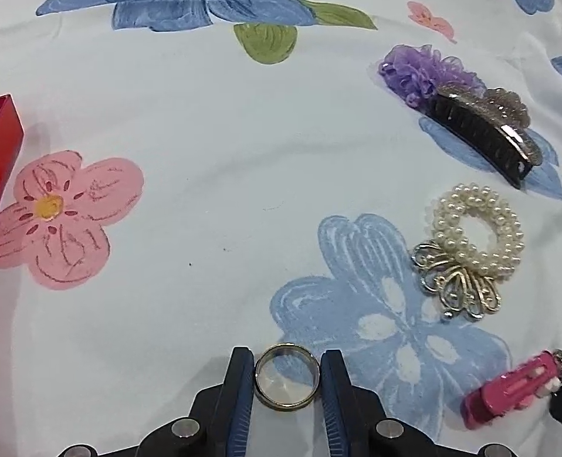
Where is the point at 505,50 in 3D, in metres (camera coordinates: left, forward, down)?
(-0.333, 0.422, -0.281)

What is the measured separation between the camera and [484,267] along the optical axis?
156mm

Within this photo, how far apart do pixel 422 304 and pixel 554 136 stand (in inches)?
12.72

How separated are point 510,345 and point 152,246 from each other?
0.547 feet

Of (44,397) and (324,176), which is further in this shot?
(324,176)

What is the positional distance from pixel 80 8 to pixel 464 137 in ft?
1.094

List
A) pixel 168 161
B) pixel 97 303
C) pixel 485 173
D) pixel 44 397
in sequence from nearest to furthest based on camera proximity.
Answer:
pixel 44 397 < pixel 97 303 < pixel 168 161 < pixel 485 173

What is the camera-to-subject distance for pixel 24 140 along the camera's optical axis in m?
0.163

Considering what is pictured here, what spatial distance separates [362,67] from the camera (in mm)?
264

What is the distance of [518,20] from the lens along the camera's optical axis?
0.409 metres

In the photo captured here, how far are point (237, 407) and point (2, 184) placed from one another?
0.157 metres

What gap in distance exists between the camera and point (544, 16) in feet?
1.292

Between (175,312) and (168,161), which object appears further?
(168,161)

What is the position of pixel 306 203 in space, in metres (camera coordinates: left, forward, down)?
(-0.011, 0.164, -0.011)

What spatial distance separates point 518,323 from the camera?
5.84 inches

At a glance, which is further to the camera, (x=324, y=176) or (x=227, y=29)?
(x=227, y=29)

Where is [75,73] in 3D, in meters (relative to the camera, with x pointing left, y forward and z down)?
(0.132, 0.194, -0.105)

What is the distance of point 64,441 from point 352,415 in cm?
9.3

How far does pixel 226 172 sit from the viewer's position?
166 millimetres

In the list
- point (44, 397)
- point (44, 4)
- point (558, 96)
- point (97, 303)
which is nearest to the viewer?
point (44, 397)

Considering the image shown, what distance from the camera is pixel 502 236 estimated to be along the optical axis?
0.175m

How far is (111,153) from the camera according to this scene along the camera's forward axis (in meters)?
0.163

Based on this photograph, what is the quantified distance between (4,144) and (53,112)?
3.9 cm
